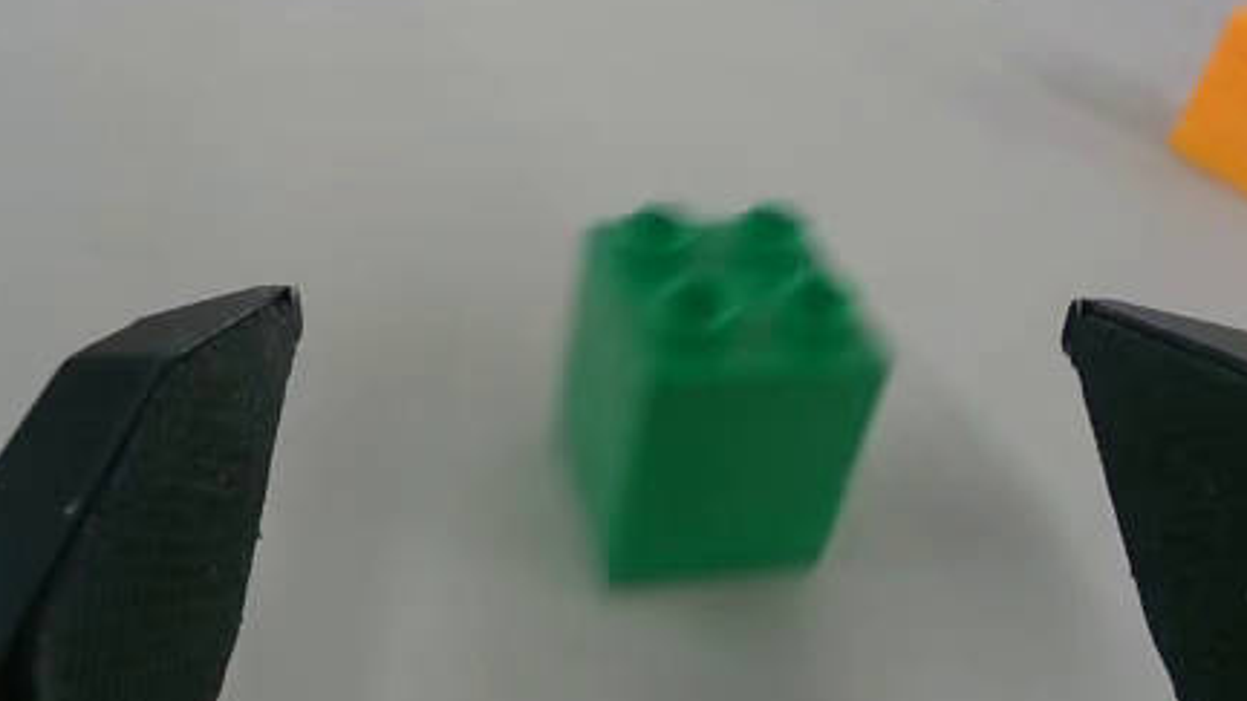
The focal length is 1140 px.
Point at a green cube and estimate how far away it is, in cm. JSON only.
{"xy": [720, 385], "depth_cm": 12.3}
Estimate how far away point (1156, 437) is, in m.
0.087
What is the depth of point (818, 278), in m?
0.131
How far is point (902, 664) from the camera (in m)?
0.128
